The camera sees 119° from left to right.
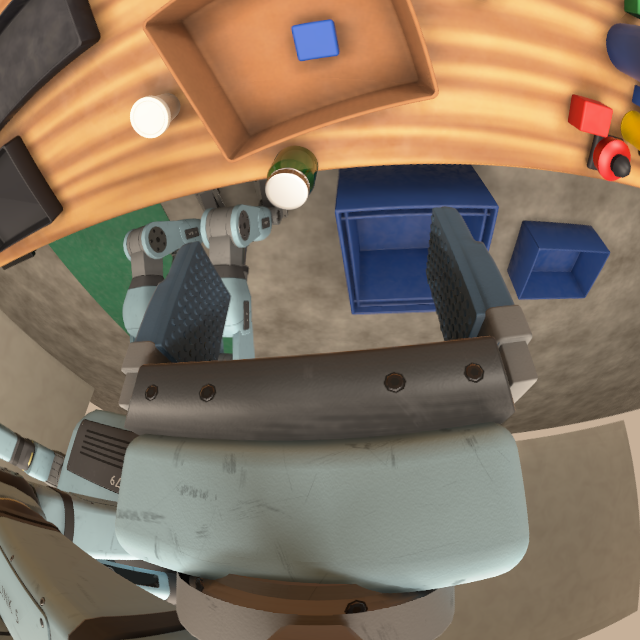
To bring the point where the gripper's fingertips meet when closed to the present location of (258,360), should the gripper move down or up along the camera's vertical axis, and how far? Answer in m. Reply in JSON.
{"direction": "down", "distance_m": 0.037}

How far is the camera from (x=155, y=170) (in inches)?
17.29

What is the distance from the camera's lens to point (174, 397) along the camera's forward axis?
0.227 feet

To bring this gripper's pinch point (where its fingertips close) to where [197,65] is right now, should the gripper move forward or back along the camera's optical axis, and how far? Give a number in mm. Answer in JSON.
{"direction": "forward", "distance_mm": 144}

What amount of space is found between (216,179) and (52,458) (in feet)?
2.81

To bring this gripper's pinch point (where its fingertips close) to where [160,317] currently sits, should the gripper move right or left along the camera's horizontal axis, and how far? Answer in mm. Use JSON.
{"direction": "left", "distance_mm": 54}

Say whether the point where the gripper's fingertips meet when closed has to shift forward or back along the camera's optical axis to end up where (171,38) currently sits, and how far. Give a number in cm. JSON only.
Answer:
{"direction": "forward", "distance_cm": 9.5}

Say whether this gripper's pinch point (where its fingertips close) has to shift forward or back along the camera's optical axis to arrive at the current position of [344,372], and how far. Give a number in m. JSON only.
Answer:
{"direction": "back", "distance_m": 0.062}

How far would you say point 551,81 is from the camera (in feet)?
0.82

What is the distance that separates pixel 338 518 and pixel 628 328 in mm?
3225

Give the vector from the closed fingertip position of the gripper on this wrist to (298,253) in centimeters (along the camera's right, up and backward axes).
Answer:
(-11.3, 32.4, -147.3)

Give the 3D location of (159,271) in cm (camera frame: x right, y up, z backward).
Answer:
(-55.6, 16.8, -96.0)

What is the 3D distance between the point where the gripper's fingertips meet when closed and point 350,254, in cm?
102.8

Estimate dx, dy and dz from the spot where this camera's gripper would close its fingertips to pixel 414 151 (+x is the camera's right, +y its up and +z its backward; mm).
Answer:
(140, 221, -264)

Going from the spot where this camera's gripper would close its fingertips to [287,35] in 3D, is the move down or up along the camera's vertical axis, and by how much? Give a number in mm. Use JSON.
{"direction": "up", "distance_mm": 328}

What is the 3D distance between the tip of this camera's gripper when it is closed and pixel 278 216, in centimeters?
123.8

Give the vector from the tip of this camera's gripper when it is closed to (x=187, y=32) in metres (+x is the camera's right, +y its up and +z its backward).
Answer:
(-0.172, 0.348, -0.121)

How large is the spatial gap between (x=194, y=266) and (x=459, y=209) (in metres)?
1.03

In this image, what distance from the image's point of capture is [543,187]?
1075mm

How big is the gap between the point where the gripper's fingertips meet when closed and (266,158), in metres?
0.38
